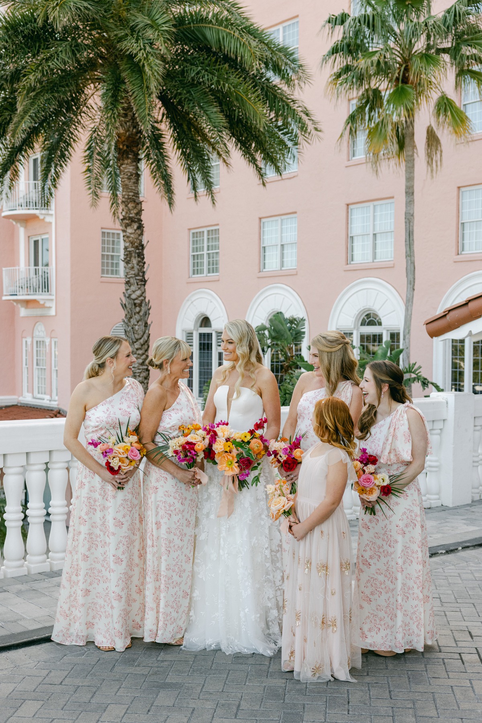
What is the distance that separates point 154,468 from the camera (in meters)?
4.80

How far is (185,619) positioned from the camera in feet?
15.6

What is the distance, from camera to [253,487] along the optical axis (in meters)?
4.81

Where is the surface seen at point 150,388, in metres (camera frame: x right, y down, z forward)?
(-0.61, 0.18, 4.82)

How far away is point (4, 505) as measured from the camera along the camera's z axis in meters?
17.3

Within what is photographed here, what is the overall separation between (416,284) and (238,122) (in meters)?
8.97

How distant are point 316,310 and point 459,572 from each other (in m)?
17.1

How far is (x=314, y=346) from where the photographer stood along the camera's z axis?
5.01 m

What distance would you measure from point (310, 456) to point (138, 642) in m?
1.77

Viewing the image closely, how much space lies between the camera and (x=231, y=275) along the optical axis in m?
26.3

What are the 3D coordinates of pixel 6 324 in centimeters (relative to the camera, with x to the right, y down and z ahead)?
(-1010, -161, 3080)

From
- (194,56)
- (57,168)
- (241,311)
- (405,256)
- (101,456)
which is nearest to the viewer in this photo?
(101,456)

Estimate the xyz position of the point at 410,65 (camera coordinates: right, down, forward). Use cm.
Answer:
(374, -654, 1582)

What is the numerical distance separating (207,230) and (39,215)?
6.75m

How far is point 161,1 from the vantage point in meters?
10.6

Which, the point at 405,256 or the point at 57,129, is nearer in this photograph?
the point at 57,129

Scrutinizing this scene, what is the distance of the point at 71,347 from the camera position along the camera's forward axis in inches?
1066

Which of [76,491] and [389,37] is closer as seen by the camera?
[76,491]

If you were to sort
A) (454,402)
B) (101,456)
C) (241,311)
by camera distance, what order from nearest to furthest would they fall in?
(101,456) < (454,402) < (241,311)

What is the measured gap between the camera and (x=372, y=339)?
2172 centimetres

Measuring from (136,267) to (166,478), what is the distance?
8.69m

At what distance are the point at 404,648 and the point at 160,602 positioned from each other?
5.26 ft

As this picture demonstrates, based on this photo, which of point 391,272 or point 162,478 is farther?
point 391,272
